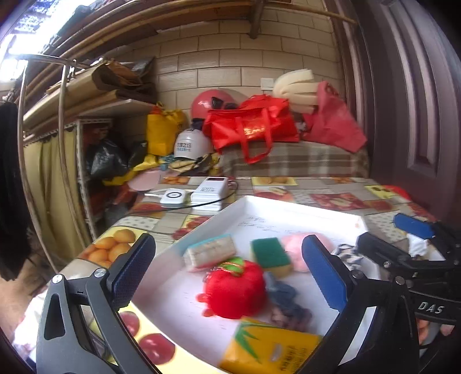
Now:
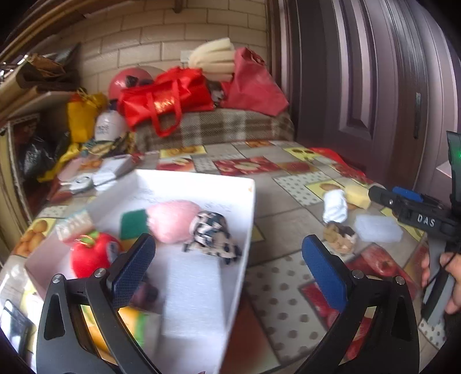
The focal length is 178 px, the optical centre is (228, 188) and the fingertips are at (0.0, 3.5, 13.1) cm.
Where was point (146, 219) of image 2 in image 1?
[283, 248]
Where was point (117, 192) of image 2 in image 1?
[229, 216]
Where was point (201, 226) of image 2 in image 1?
[350, 257]
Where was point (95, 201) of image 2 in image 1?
[209, 223]
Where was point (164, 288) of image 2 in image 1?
[316, 312]
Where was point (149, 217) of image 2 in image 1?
[286, 246]
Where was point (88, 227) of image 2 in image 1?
[230, 254]
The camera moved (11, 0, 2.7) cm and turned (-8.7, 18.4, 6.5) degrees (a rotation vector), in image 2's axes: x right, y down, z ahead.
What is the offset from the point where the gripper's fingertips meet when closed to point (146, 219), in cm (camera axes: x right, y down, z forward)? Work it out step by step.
Match in image 1: (283, 248)
Lens distortion: too large to triangulate
Depth by eye ≈ 21.0 cm
Right of the camera ≈ -10.6 cm
Down from the camera ≈ 4.0 cm
From the fingertips = (right, down, depth) - fingertips = (-10.6, 4.0, 21.0) - (0.0, 3.5, 13.1) = (-10.6, 0.5, 7.9) cm
Between the fingers? no
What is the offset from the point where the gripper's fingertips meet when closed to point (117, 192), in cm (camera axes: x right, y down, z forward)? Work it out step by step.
Match in image 1: (229, 216)
Lens distortion: too large to triangulate
Depth by eye ≈ 28.8 cm
Right of the camera ≈ -20.7 cm
Down from the camera ≈ 0.9 cm
From the fingertips = (right, down, depth) - fingertips = (-20.7, 0.9, 28.8) - (0.0, 3.5, 13.1) = (-20.7, -2.6, 15.7) cm
Between the fingers? no
